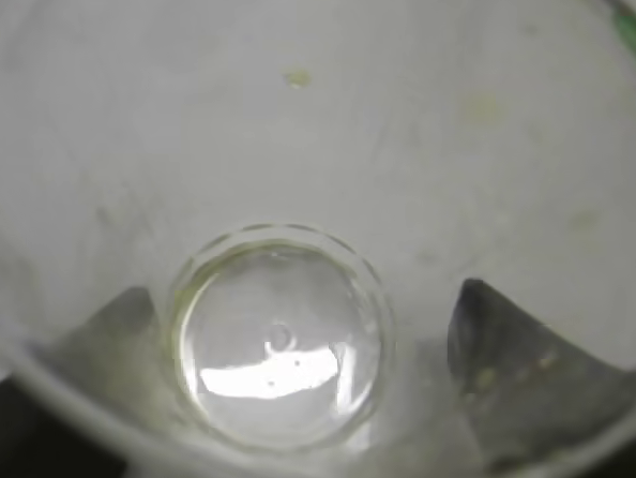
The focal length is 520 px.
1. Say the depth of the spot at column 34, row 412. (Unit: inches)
~2.8 in
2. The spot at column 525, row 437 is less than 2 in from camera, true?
no
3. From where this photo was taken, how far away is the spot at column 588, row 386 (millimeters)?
~82 mm
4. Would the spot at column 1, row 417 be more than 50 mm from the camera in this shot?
yes
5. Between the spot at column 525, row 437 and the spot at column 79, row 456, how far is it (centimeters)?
~7.4 cm
